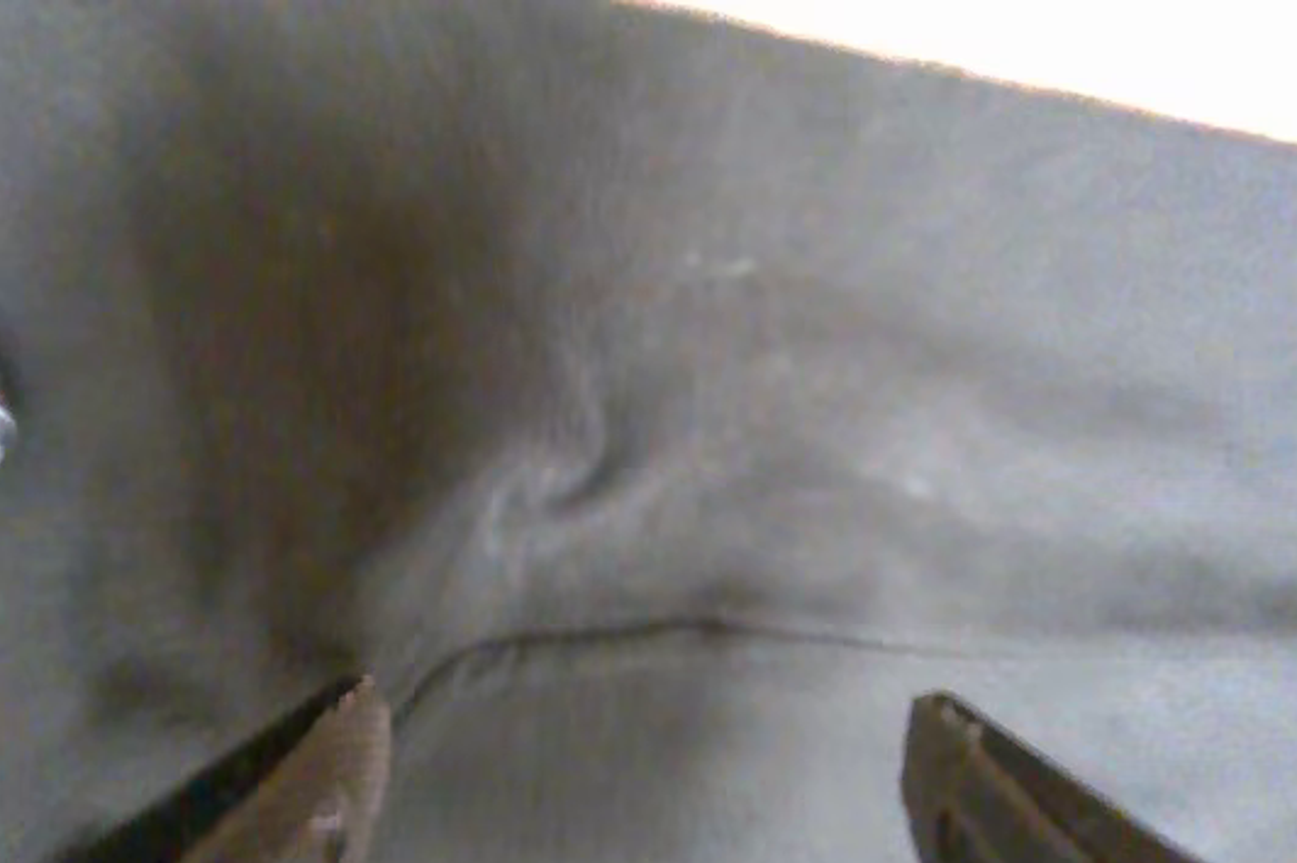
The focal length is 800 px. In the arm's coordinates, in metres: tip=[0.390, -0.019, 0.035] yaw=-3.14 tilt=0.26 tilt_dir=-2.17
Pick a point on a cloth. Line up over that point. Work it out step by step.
Cloth: at (683, 381)
Spot straight below the gripper: (608, 579)
Gap right in the picture: about 0.012 m
Gap up in the picture: about 0.034 m
Picture right, in the arm's axes = (cos(yaw), sin(yaw)) = (cos(-3.14), sin(-3.14)) = (-1.000, -0.002)
Picture up, in the arm's axes = (-sin(yaw), cos(yaw)) = (0.002, -1.000)
Move = gap right * picture right + gap up * picture up = 0.012 * (-1.000, -0.002) + 0.034 * (0.002, -1.000) = (-0.012, -0.034) m
Target = tip + move = (0.390, -0.019) + (-0.012, -0.034) = (0.378, -0.053) m
Length of the move = sqrt((-0.012)^2 + (-0.034)^2) = 0.036 m
Lined up already (within 0.02 m)? 0.036 >= 0.02, so no
